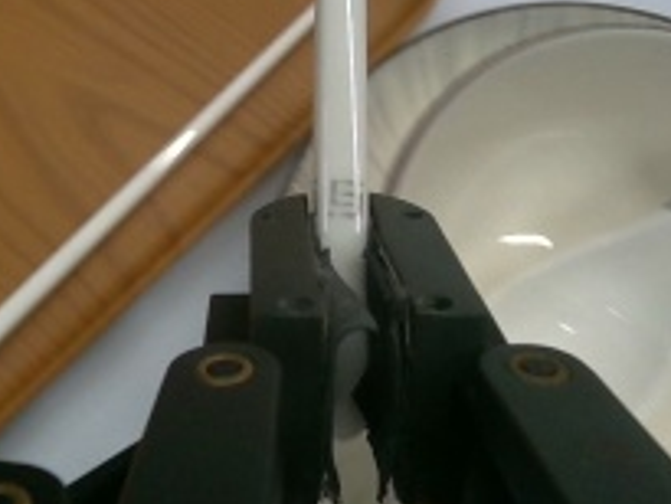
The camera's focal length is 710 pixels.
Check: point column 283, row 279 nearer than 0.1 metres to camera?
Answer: Yes.
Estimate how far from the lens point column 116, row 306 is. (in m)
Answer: About 0.189 metres.
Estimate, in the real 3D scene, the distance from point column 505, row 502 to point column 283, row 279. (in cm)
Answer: About 3.2 centimetres.
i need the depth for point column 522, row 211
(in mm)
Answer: About 193 millimetres.
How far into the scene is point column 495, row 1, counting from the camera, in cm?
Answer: About 24.2 centimetres.
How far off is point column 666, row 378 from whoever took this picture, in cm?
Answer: About 18.8 centimetres.
